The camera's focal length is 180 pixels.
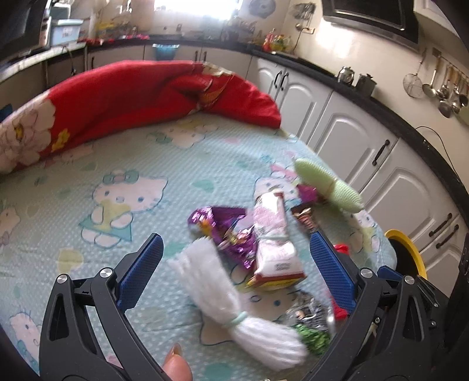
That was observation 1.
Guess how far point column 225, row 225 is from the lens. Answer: I'd estimate 16.7 cm.
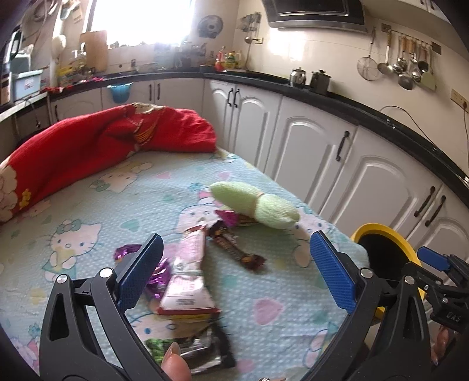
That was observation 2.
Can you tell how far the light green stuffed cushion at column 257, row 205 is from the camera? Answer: Roughly 22.6 cm.
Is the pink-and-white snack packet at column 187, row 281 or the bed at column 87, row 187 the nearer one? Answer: The pink-and-white snack packet, it seems.
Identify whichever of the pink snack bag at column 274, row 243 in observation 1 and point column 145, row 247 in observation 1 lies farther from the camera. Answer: Probably the pink snack bag at column 274, row 243 in observation 1.
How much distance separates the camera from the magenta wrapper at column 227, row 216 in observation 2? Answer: Its depth is about 23.1 cm.
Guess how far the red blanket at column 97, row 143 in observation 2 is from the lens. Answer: I'd say 29.0 cm.
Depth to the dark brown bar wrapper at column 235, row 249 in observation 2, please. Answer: Roughly 20.5 cm.
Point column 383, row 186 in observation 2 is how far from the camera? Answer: About 47.7 cm from the camera.
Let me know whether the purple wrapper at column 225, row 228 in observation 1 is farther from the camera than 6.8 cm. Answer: Yes.
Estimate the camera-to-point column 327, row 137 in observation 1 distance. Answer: Its depth is about 77.1 cm.
